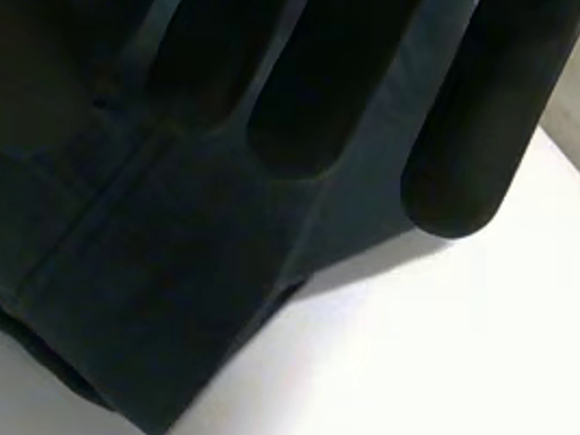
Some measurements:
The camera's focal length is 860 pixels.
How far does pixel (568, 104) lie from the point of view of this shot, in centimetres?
about 60.8cm
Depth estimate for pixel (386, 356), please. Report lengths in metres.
about 0.286m
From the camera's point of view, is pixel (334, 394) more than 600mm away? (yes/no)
no
